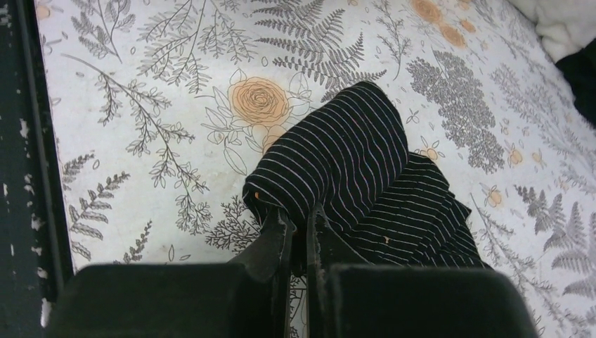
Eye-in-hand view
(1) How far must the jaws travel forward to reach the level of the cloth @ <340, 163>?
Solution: 1.7 cm
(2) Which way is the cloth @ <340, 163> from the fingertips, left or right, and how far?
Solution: 2.0 cm right
